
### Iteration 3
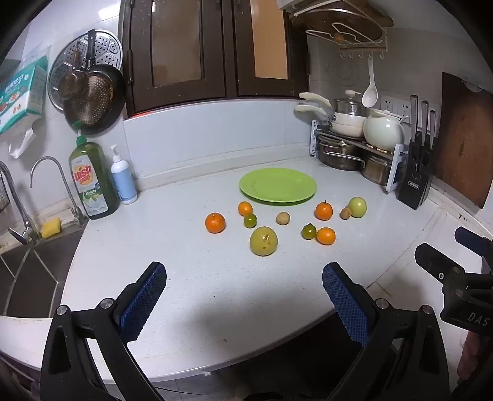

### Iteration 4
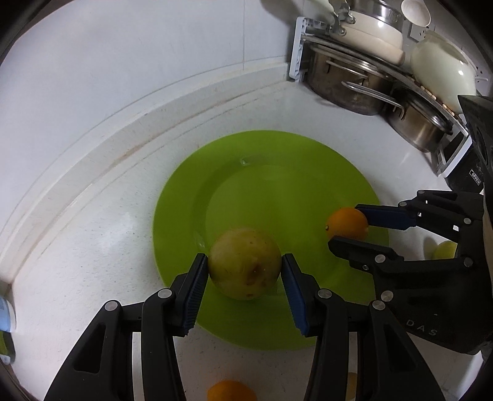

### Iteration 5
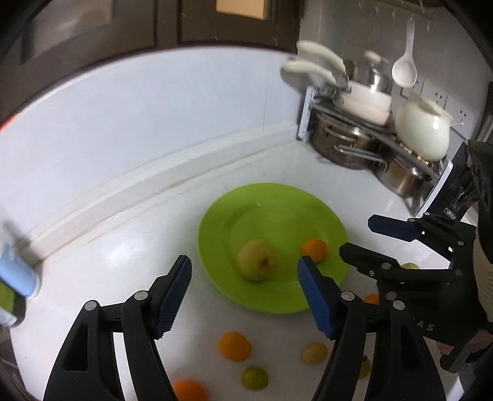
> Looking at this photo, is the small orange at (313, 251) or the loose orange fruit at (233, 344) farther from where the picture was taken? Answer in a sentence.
The small orange lies farther out.
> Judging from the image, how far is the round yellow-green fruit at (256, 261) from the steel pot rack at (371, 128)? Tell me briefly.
About 38.6cm.
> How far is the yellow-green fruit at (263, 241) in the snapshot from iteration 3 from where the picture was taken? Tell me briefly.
30.3cm, roughly.
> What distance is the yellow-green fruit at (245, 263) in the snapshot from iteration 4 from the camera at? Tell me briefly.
Roughly 9.7cm from the viewpoint.
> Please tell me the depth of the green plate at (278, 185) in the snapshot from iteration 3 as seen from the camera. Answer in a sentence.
It's 54.5cm away.
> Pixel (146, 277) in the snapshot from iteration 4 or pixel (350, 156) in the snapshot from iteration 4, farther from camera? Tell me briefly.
Farther: pixel (350, 156) in the snapshot from iteration 4
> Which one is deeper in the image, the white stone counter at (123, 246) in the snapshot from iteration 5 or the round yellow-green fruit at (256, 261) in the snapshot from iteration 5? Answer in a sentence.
That's the white stone counter.
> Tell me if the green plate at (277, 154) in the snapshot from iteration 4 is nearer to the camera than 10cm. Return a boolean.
false
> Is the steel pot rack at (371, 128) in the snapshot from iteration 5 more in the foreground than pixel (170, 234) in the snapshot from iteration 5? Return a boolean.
false
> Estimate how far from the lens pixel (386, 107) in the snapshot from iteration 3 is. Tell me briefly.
About 51.8cm from the camera.
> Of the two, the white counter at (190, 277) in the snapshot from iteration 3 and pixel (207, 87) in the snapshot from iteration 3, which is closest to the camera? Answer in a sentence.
That's the white counter at (190, 277) in the snapshot from iteration 3.
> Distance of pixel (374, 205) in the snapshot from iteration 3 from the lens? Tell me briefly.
Looks like 43.8cm.
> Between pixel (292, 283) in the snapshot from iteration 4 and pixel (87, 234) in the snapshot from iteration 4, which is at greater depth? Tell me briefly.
Pixel (87, 234) in the snapshot from iteration 4, I'd say.
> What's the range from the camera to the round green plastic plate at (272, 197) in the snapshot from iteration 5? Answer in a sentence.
The depth is 32.0cm.
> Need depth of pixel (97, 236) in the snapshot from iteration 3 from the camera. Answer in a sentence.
The camera is 37.9cm from pixel (97, 236) in the snapshot from iteration 3.
